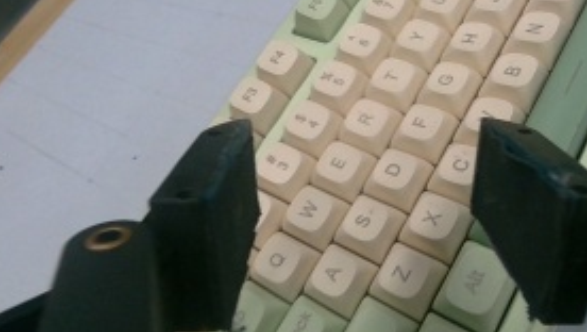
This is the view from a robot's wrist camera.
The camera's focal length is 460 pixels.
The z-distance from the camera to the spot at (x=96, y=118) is 28.3 centimetres.
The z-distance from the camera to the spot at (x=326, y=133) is 16.2 centimetres.
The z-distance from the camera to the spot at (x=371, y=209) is 14.2 centimetres.
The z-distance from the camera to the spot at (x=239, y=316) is 14.1 centimetres.
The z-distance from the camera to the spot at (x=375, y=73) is 16.6 centimetres.
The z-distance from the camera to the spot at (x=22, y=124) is 31.2 centimetres.
